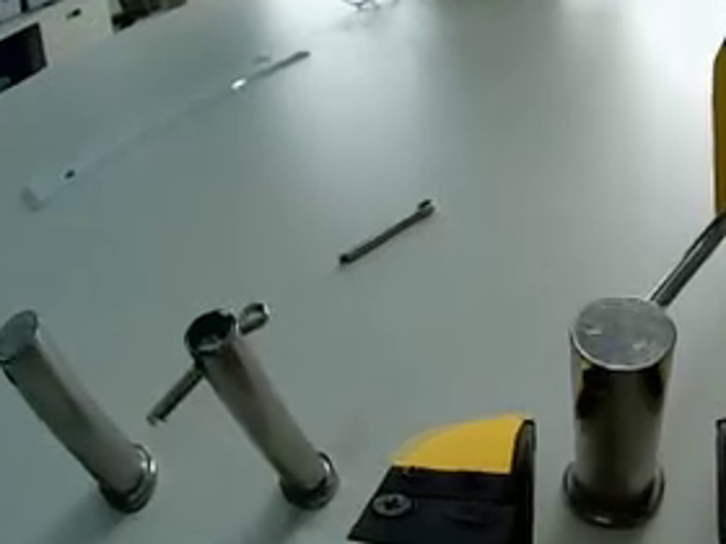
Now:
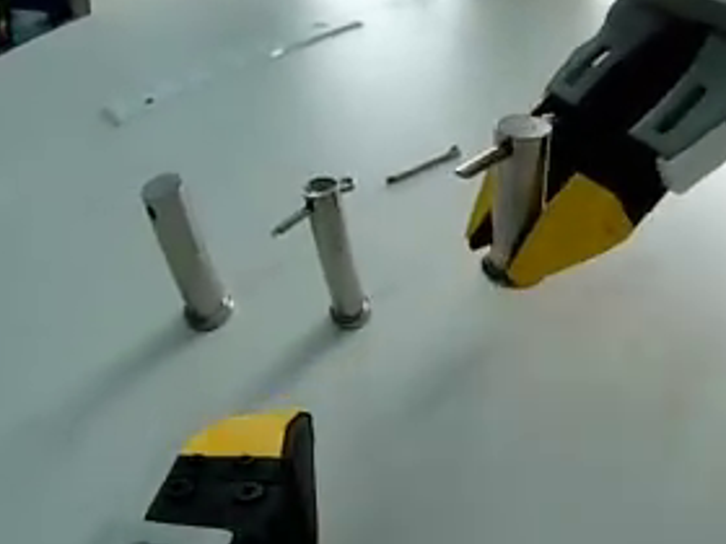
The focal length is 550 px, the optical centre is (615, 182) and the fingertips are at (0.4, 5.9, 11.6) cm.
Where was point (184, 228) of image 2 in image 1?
[56, 387]
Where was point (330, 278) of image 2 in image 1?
[264, 444]
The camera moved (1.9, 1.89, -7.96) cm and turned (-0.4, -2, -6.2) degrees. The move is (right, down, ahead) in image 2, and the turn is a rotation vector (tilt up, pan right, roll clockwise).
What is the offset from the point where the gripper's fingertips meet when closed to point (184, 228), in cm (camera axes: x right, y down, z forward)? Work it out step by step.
Same point in image 1: (56, 387)
Lens distortion: too large to triangulate
Estimated depth ≈ 15.9 cm
Right of the camera ≈ -16.2 cm
Down from the camera ≈ 1.7 cm
From the fingertips = (right, down, depth) − fingertips = (-16.2, 1.7, 15.9) − (0.4, 5.9, 11.6) = (-16.6, -4.2, 4.3) cm
Between the fingers? no
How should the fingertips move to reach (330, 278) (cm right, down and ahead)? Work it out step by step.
Same point in image 1: (264, 444)
Lens distortion: too large to triangulate
Estimated depth ≈ 18.6 cm
Right of the camera ≈ -10.8 cm
Down from the camera ≈ 3.6 cm
From the fingertips = (right, down, depth) − fingertips = (-10.8, 3.6, 18.6) − (0.4, 5.9, 11.6) = (-11.2, -2.3, 7.0) cm
Between the fingers? no
